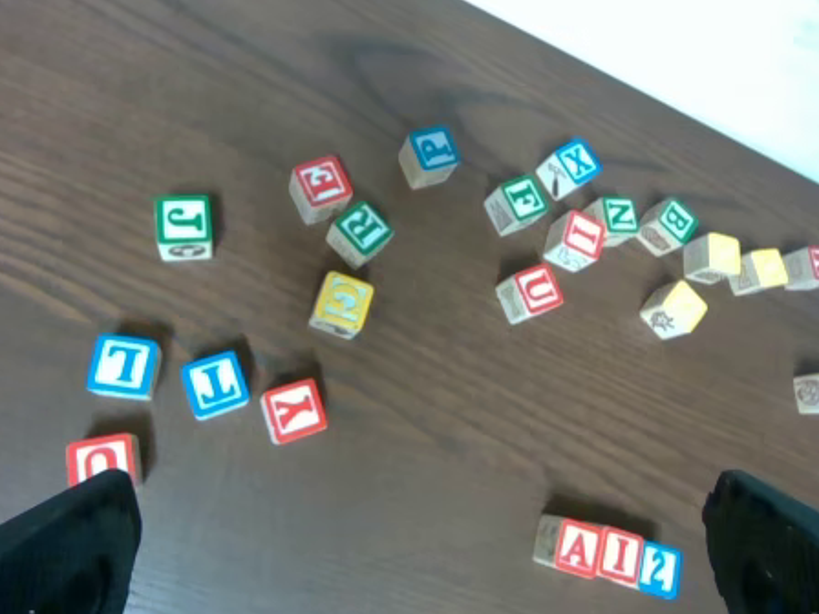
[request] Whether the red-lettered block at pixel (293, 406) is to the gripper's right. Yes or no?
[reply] No
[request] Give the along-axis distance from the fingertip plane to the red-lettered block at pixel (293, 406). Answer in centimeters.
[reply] About 20.3 cm
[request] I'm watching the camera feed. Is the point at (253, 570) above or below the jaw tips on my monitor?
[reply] Below
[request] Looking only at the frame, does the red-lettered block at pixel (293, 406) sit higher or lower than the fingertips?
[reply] Higher
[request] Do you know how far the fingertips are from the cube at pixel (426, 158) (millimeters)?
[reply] About 332 mm
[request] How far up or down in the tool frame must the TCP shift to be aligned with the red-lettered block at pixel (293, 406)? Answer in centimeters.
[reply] 13.1 cm down
